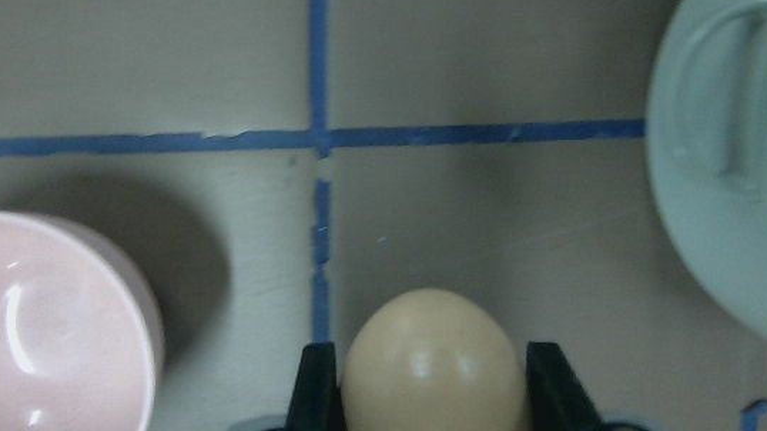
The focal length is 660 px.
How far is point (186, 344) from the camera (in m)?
0.365
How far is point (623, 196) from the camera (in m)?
0.358
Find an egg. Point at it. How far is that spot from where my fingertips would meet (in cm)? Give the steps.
Where the fingertips would meet: pixel (430, 385), depth ≈ 16.0 cm
Egg: pixel (434, 387), depth ≈ 14.4 cm
Ahead = object depth - fingertip depth = 14.4 - 16.0 = -1.6 cm
Right of the fingertips ≈ 0.0 cm
Down from the fingertips ≈ -0.5 cm
Distance = √(ahead² + right² + down²) = √((-1.6)² + 0.0² + (-0.5)²) = 1.7 cm
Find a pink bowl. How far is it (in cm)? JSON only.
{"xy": [40, 334], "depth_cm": 35.1}
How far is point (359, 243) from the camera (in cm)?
36.0
